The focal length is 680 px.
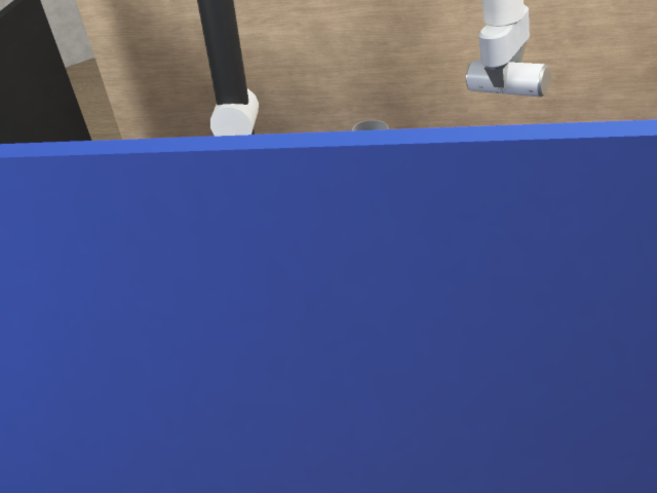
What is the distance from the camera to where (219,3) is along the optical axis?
1.082 m

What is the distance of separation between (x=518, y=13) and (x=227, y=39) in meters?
0.471

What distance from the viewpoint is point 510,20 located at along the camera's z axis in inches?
41.88

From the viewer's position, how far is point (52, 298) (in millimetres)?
592

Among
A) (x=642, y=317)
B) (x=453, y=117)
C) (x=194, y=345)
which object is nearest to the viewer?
(x=642, y=317)

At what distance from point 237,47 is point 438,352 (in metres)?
0.746

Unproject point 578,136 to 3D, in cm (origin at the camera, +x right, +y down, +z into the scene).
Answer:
(16.4, -7.2, 44.3)

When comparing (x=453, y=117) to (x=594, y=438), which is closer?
(x=594, y=438)

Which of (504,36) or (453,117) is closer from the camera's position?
(504,36)

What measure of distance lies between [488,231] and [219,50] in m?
0.767

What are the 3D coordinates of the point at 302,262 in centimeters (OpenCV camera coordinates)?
(-2.1, 1.3, 53.6)

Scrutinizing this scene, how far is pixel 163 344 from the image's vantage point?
61.6cm

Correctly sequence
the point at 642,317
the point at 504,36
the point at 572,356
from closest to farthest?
the point at 642,317, the point at 572,356, the point at 504,36

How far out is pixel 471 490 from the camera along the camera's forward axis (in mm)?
717

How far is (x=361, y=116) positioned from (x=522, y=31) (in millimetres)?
562

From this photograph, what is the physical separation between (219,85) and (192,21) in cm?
41.6

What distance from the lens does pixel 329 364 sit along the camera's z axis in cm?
61.0

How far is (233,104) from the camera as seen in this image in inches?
46.90

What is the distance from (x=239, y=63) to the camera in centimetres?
116.1

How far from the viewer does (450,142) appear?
0.454 meters

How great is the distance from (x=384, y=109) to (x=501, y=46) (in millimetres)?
550

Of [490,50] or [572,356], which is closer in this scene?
[572,356]

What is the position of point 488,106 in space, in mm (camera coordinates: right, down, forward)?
(369, -324, 1564)
